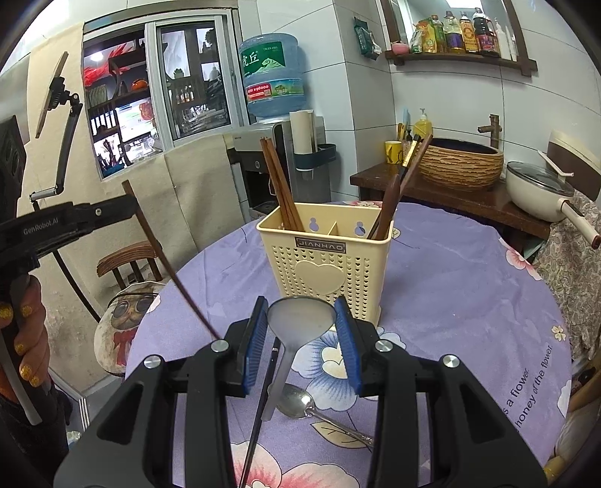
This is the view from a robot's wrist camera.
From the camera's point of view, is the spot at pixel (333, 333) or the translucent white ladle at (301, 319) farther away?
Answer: spot at pixel (333, 333)
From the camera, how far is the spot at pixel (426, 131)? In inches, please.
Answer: 35.5
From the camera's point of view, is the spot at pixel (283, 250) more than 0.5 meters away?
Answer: nope
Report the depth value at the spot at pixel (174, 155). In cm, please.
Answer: 85.9
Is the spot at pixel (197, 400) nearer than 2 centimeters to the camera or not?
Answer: nope
